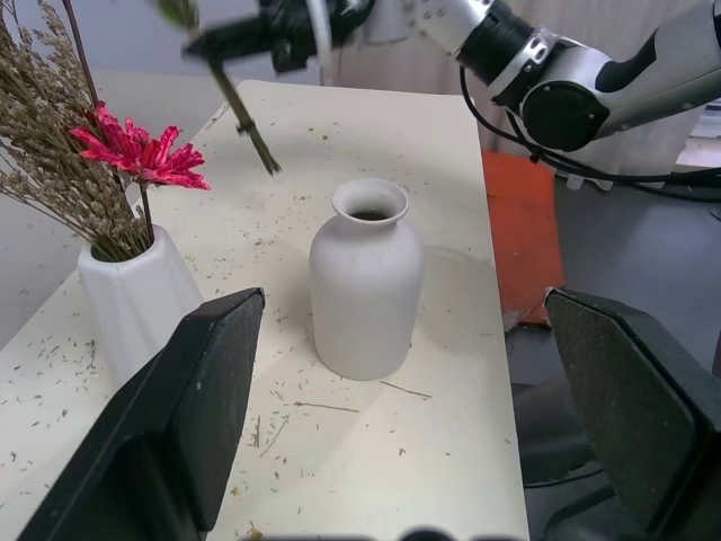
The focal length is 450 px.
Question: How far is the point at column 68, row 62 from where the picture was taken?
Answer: 17.3 centimeters

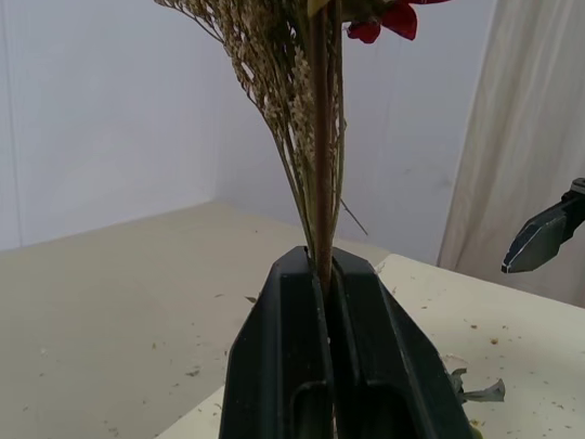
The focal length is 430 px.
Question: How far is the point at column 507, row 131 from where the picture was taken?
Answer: 100.2 centimeters

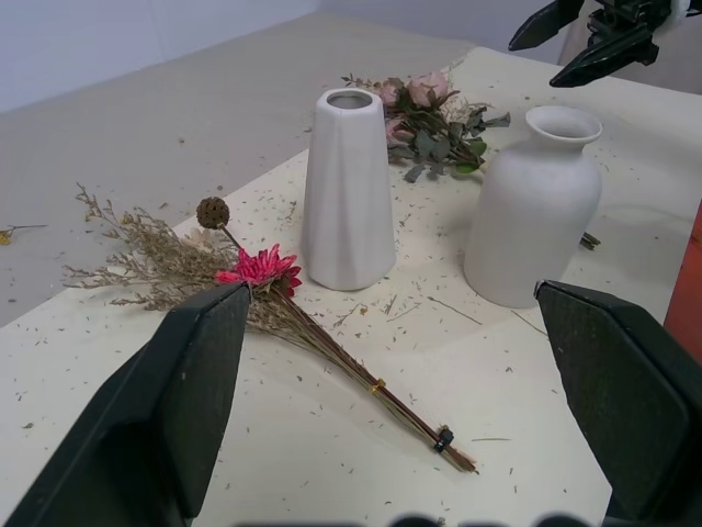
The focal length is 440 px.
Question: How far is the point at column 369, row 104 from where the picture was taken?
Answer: 27.0 centimeters

